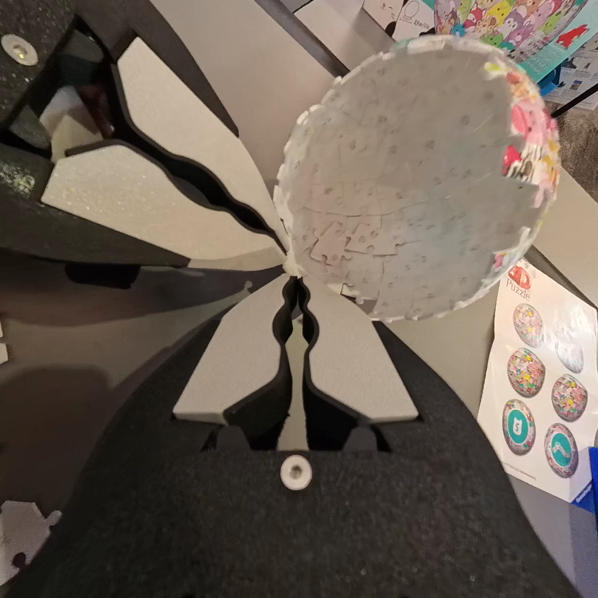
Prompt: Pick the nearer of the spot at pixel <385, 429> and the spot at pixel <171, 123>.
a: the spot at pixel <171, 123> b: the spot at pixel <385, 429>
Response: b

Prompt: Give the depth of the spot at pixel <572, 140> relative to the camera.
a: 147in b: 68in c: 216in d: 100in
Response: b

Prompt: What distance separates the spot at pixel <59, 124> from the camera?
a: 7in b: 5in c: 3in d: 2in
Response: c

Prompt: Please give distance of the spot at pixel <385, 429> from the spot at pixel <420, 113>.
a: 2in b: 5in
Response: b

Prompt: Along the viewing direction, how far away is the spot at pixel <420, 113>?
a: 2in b: 4in
Response: b

Prompt: For this image, is the camera closer to the spot at pixel <529, 190> or not, when compared with the spot at pixel <576, 76>?
a: Yes b: No
Response: a

Prompt: Please compute the straight-line distance between the spot at pixel <171, 123> and the spot at pixel <576, 76>.
a: 22in b: 45in c: 90in
Response: c

